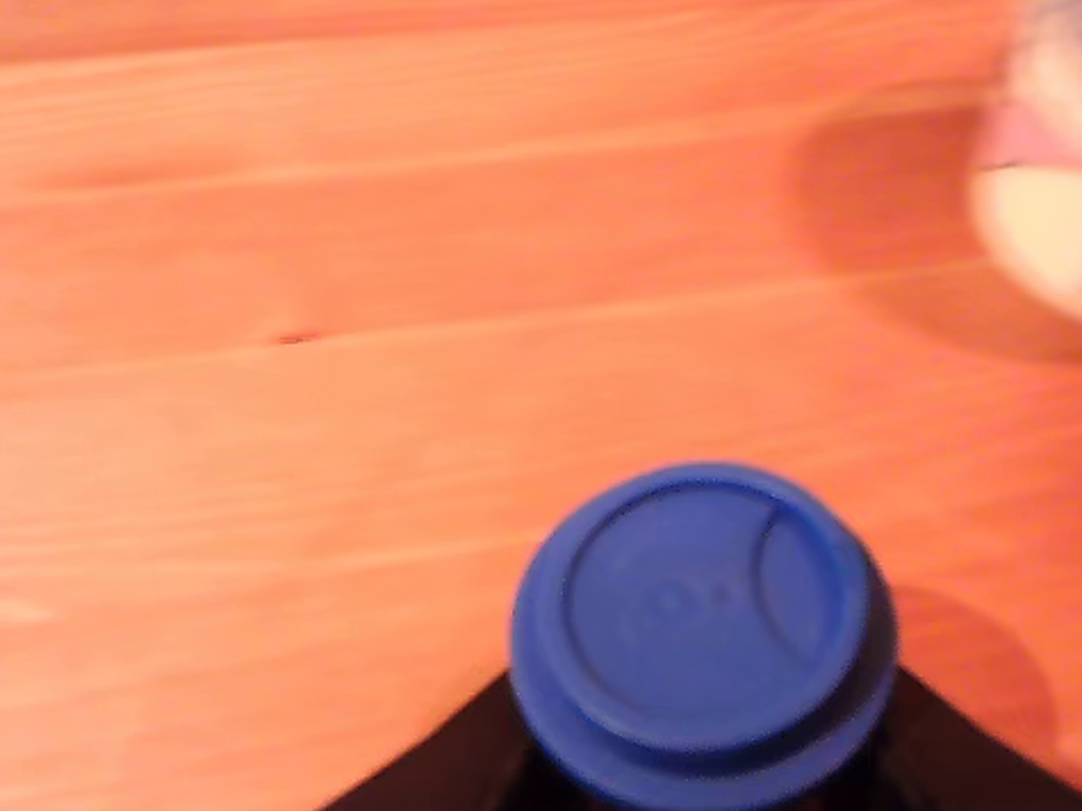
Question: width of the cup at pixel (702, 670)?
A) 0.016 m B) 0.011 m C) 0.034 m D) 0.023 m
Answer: C

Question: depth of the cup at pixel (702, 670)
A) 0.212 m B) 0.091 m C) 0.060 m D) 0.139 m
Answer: B

